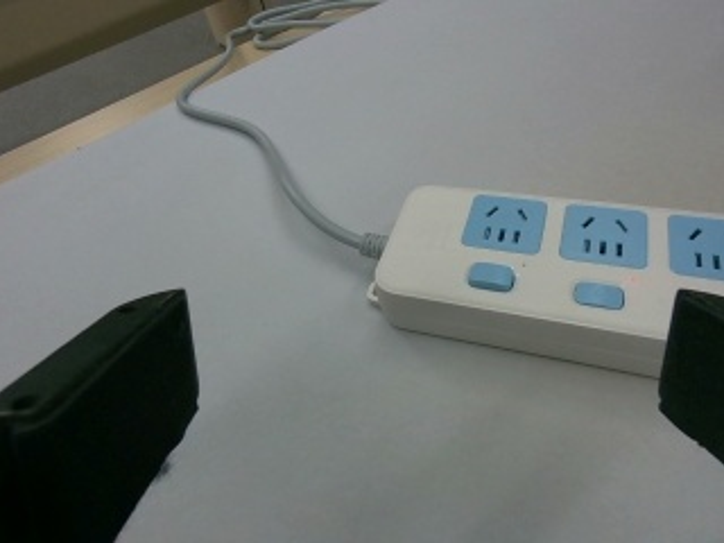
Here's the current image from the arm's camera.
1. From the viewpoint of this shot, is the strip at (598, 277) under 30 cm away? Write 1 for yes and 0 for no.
1
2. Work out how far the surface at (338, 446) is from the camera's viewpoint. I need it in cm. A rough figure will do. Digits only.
20
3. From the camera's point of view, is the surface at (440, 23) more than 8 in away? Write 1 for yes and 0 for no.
1
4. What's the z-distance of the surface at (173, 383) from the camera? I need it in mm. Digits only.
83
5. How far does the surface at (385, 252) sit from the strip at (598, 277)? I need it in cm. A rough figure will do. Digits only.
9
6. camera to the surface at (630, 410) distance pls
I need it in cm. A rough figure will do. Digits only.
18
